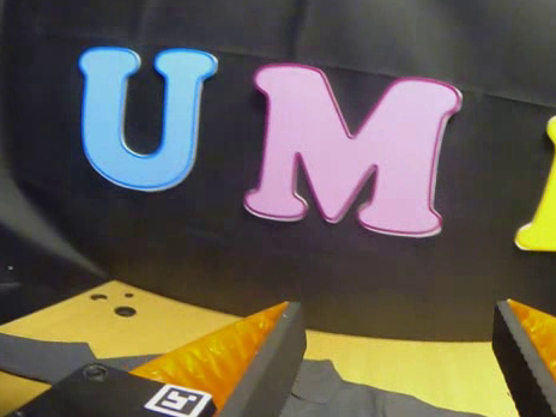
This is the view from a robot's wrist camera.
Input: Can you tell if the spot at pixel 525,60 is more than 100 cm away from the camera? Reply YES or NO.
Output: NO
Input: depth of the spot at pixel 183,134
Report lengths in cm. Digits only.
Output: 72.1
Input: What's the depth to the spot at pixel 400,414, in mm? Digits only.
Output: 515
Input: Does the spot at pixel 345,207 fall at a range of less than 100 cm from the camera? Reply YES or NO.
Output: YES
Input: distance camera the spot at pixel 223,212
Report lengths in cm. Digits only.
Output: 76.6
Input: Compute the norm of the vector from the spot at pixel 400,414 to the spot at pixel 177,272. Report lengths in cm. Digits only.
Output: 57.5
